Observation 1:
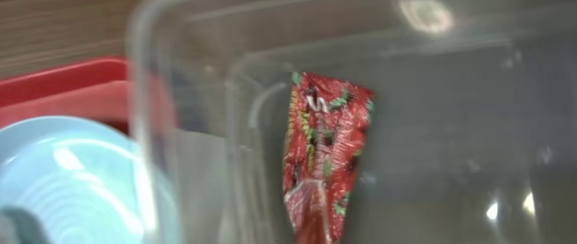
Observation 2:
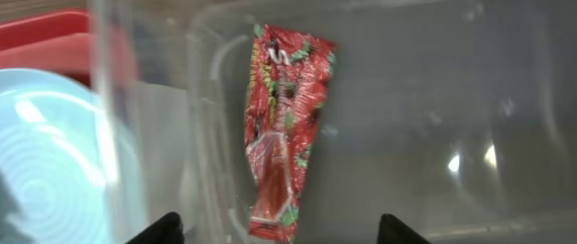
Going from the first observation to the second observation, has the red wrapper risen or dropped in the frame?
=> Risen.
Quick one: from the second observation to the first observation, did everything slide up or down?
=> Down.
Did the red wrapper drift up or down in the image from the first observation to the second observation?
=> Up.
